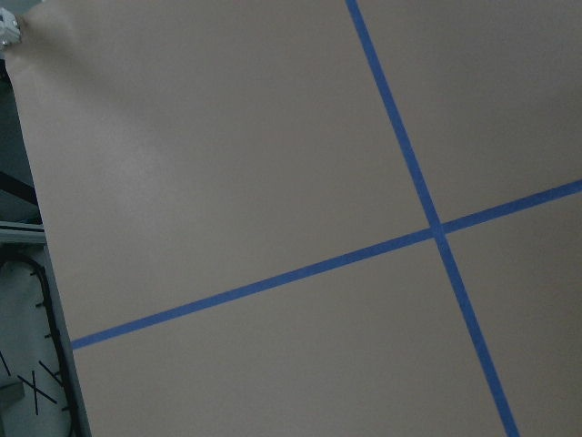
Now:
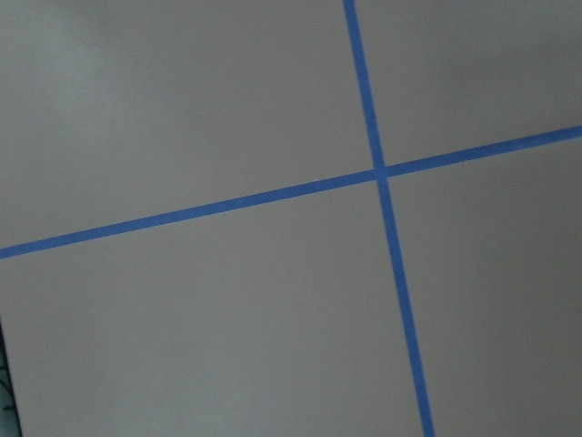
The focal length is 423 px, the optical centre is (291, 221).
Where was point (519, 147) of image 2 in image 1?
[578, 190]
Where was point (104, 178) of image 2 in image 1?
[172, 262]
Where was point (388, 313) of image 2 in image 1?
[466, 374]
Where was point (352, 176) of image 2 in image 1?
[409, 236]
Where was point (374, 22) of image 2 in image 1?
[411, 89]
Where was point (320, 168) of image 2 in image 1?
[376, 232]
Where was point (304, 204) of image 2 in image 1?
[364, 269]
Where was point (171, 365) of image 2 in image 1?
out of view
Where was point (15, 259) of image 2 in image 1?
[95, 347]
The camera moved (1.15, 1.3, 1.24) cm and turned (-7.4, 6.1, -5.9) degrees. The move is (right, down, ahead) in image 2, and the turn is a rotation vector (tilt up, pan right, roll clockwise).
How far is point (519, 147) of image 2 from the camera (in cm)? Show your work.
Match in image 1: (578, 190)
Lens distortion: small
Without the rotation = (578, 190) rotated by (7.4, -6.1, 5.9) degrees = (524, 164)
Disparity in y = 164 - 147 = 17 px
Pixels from centre = 164 - 221 = -57 px
Depth = (focal length * move down - pixels from centre * move ahead) / disparity = (423 * 1.3 - (-57) * 1.24) / 17 = (549.9 - (-70.68)) / 17 = 620.58 / 17 = 36.5 cm
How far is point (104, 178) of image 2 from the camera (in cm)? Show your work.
Match in image 1: (172, 262)
Lens distortion: small
Without the rotation = (172, 262) rotated by (7.4, -6.1, 5.9) degrees = (121, 193)
Disparity in x = 121 - 104 = 17 px
Pixels from centre = 121 - 291 = -170 px
Depth = (focal length * move right - pixels from centre * move ahead) / disparity = (423 * 1.15 - (-170) * 1.24) / 17 = (486.45 - (-210.8)) / 17 = 697.25 / 17 = 41.0 cm
